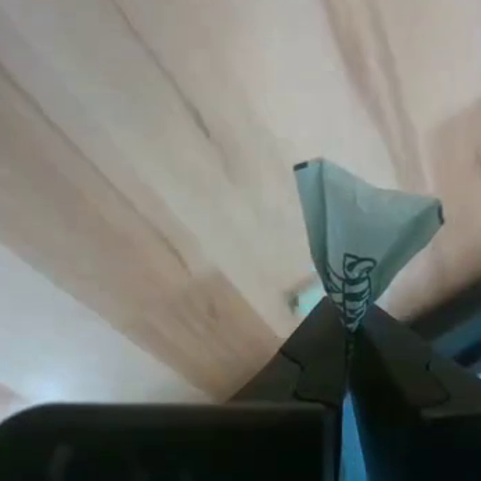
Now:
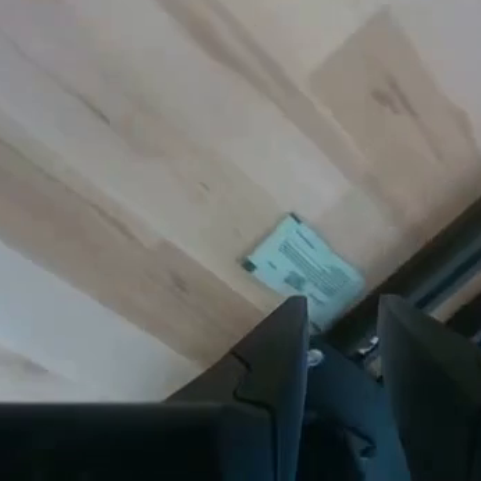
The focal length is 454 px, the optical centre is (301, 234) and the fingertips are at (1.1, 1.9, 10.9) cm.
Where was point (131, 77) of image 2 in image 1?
[256, 90]
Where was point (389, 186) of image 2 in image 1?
[440, 240]
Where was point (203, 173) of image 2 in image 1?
[286, 208]
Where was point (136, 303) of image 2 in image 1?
[160, 330]
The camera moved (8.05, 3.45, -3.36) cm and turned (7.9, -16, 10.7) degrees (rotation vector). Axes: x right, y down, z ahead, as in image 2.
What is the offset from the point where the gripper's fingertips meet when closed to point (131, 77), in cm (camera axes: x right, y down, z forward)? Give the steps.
In image 1: (256, 90)
Lens distortion: small
Corrected for the turn = (256, 90) rotated by (-7.9, 16, -10.7) degrees = (363, 155)
Disparity in x = 363 - 131 = 232 px
Pixels from centre = 363 - 301 = 62 px
Depth = (focal length * move right - pixels from centre * move ahead) / disparity = (454 * 8.05 - 62 * (-3.36)) / 232 = (3654.7 - (-208.32)) / 232 = 3863.02 / 232 = 16.7 cm
Right of the camera = (x - centre x) * depth / focal length = (131 - 301) * 16.7 / 454 = -6.3 cm
Down from the camera = (y - centre y) * depth / focal length = (77 - 234) * 16.7 / 454 = -5.8 cm
From the fingertips = (right, down, depth) - fingertips = (-6.3, -5.8, 16.7) - (1.1, 1.9, 10.9) = (-7.4, -7.7, 5.8) cm
Is that point where the fingertips would close? no
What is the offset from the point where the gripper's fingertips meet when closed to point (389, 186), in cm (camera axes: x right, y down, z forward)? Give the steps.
In image 1: (440, 240)
Lens distortion: small
Corrected for the turn = (440, 240) rotated by (-7.9, 16, -10.7) degrees = (602, 265)
Disparity in x = 602 - 389 = 213 px
Pixels from centre = 602 - 301 = 301 px
Depth = (focal length * move right - pixels from centre * move ahead) / disparity = (454 * 8.05 - 301 * (-3.36)) / 213 = (3654.7 - (-1011.36)) / 213 = 4666.06 / 213 = 21.9 cm
Right of the camera = (x - centre x) * depth / focal length = (389 - 301) * 21.9 / 454 = 4.2 cm
Down from the camera = (y - centre y) * depth / focal length = (186 - 234) * 21.9 / 454 = -2.3 cm
From the fingertips = (right, down, depth) - fingertips = (4.2, -2.3, 21.9) - (1.1, 1.9, 10.9) = (3.1, -4.2, 11.0) cm
Is that point where the fingertips would close? no
